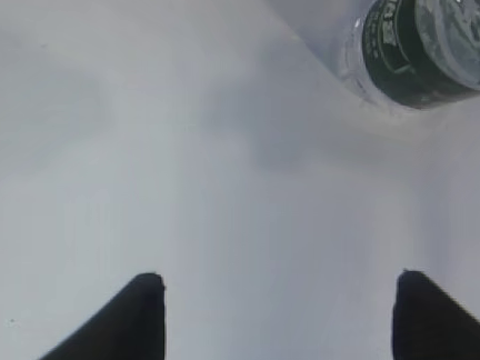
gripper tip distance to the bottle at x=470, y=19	11.5 centimeters
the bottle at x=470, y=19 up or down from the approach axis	up
